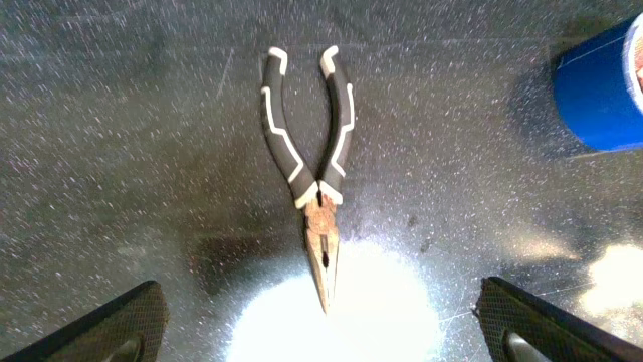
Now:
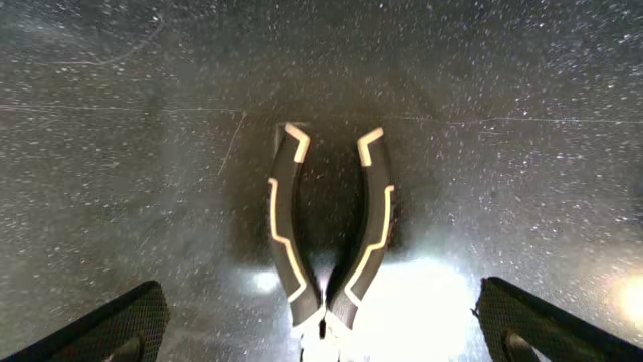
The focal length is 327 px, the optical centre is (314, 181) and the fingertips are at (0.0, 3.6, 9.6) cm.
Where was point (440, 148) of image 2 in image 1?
[377, 65]
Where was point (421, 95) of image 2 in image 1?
[358, 30]
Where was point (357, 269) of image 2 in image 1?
[337, 147]
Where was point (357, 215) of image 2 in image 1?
[328, 116]
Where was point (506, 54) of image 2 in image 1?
[406, 2]
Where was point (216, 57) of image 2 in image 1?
[203, 9]
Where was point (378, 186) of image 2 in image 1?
[341, 85]
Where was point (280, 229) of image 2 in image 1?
[277, 124]
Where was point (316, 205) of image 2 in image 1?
[297, 113]
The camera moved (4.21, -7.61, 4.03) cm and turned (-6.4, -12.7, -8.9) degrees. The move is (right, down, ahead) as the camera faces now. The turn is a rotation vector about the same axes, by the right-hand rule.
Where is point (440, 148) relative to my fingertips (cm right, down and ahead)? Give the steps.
Same point in image 1: (377, 65)
Lens distortion: small
Without the rotation = (377, 65) rotated by (6.4, 12.7, 8.9) degrees = (485, 30)
Disparity in y = 30 − 148 = -118 px
Pixels from centre = 30 − 181 = -151 px
Depth = (focal length × move down − pixels from centre × move ahead) / disparity = (327 × (-7.61) − (-151) × 4.03) / (-118) = (-2488.47 − (-608.53)) / (-118) = -1879.94 / (-118) = 15.9 cm
Right of the camera = (x − centre x) × depth / focal length = (440 − 314) × 15.9 / 327 = 6.1 cm
Down from the camera = (y − centre y) × depth / focal length = (148 − 181) × 15.9 / 327 = -1.6 cm
Offset = (right, down, depth) − fingertips = (6.1, -1.6, 15.9) − (0.0, 3.6, 9.6) = (6.1, -5.2, 6.3) cm
Between the fingers? no
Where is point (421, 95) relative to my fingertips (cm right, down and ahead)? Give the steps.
Same point in image 1: (358, 30)
Lens distortion: small
Without the rotation = (358, 30) rotated by (6.4, 12.7, 8.9) degrees = (470, -13)
Disparity in y = -13 − 95 = -108 px
Pixels from centre = -13 − 181 = -194 px
Depth = (focal length × move down − pixels from centre × move ahead) / disparity = (327 × (-7.61) − (-194) × 4.03) / (-108) = (-2488.47 − (-781.82)) / (-108) = -1706.65 / (-108) = 15.8 cm
Right of the camera = (x − centre x) × depth / focal length = (421 − 314) × 15.8 / 327 = 5.2 cm
Down from the camera = (y − centre y) × depth / focal length = (95 − 181) × 15.8 / 327 = -4.2 cm
Offset = (right, down, depth) − fingertips = (5.2, -4.2, 15.8) − (0.0, 3.6, 9.6) = (5.2, -7.8, 6.2) cm
Between the fingers? no
